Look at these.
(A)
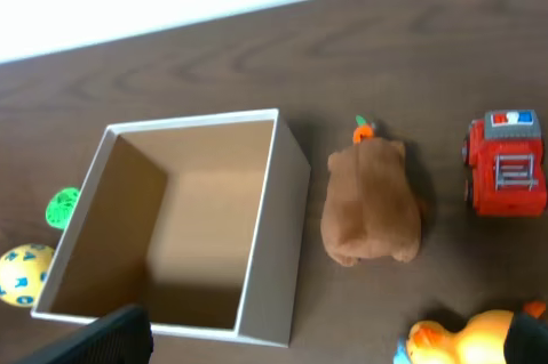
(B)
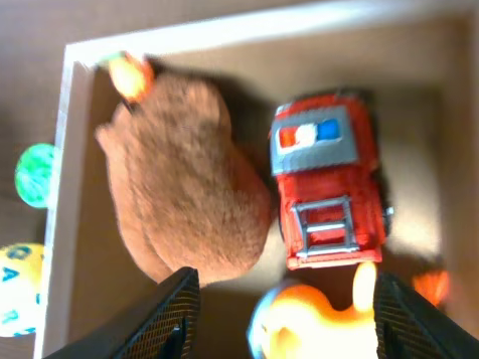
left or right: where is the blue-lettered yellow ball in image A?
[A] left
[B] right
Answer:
A
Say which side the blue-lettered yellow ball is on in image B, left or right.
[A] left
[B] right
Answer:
A
